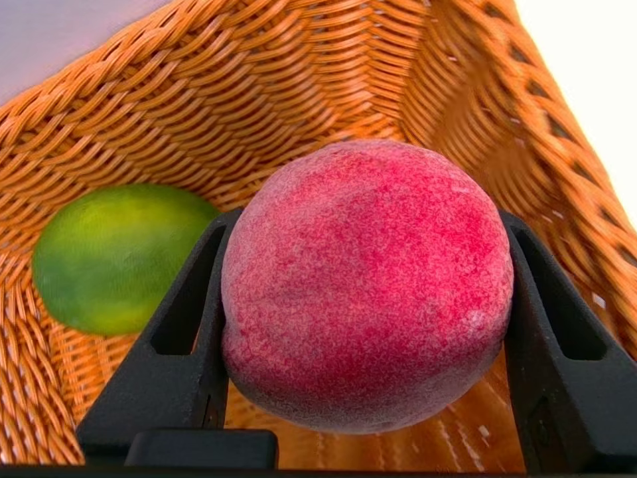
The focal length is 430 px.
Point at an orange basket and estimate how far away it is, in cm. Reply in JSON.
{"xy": [231, 83], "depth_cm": 17.7}
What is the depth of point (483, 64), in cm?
13.2
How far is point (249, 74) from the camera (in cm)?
17.5
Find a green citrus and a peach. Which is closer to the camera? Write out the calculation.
Green citrus: at (117, 239), depth ≈ 16.7 cm
Peach: at (367, 269), depth ≈ 8.1 cm
Depths: 8.1 < 16.7
Answer: peach
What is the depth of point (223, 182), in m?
0.22
